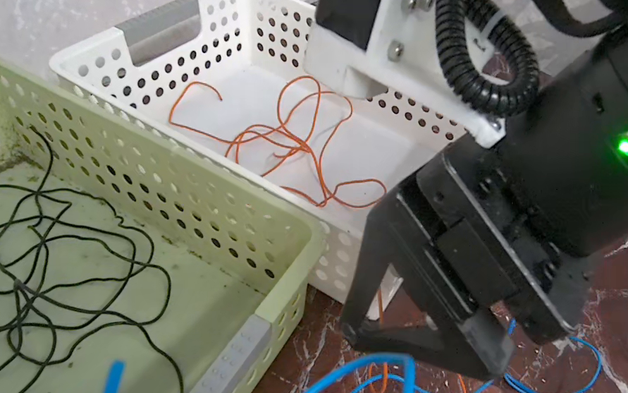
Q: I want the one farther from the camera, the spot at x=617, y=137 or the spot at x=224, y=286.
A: spot at x=224, y=286
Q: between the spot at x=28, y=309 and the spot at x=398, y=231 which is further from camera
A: spot at x=28, y=309
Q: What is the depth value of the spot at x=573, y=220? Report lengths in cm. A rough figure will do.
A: 14
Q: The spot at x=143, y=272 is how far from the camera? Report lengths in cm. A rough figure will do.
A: 35
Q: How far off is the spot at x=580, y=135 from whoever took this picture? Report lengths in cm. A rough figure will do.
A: 13
